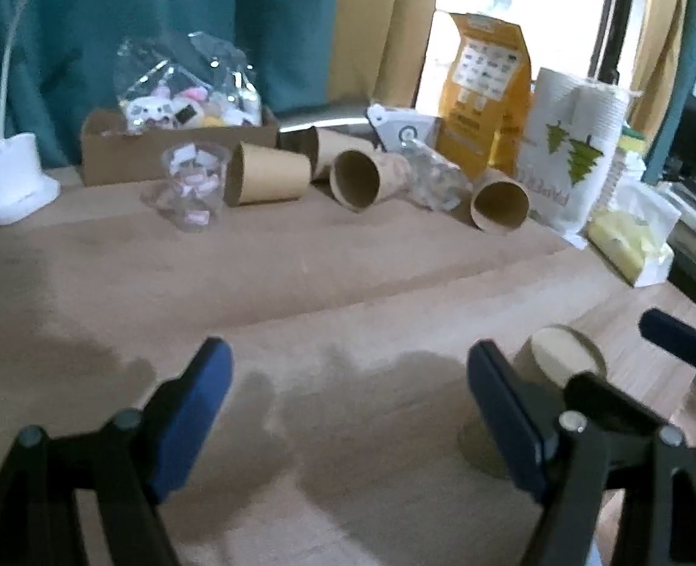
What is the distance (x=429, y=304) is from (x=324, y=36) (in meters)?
0.38

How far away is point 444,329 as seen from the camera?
298 mm

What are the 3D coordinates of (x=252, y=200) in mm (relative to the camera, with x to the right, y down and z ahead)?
(-103, -88, 386)

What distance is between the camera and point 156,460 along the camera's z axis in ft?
0.22

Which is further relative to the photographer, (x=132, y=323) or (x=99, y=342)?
(x=132, y=323)

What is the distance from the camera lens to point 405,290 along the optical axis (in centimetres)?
32.9

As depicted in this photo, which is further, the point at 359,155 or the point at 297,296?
the point at 359,155

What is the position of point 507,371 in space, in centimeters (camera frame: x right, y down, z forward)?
(4.4, 2.5, 9.4)

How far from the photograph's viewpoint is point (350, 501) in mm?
180

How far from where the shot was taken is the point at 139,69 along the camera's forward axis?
1.182 feet

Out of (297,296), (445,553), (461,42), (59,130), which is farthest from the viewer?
(461,42)

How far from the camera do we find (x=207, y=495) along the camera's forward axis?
6.55 inches

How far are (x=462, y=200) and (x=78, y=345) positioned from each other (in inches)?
17.20

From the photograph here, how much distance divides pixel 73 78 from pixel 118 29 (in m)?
0.10

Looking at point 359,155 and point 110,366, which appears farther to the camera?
point 359,155

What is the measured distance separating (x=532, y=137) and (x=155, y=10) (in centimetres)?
54.3

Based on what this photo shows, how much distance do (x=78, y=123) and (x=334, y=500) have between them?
553mm

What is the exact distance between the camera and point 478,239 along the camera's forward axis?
1.380 feet

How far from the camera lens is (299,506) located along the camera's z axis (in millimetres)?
173

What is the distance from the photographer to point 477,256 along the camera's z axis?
1.279ft

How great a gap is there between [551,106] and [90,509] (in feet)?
2.00

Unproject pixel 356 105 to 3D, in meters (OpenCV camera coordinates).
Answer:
(0.013, -0.264, 0.513)

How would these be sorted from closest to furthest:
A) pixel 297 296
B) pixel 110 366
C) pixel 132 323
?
1. pixel 110 366
2. pixel 132 323
3. pixel 297 296
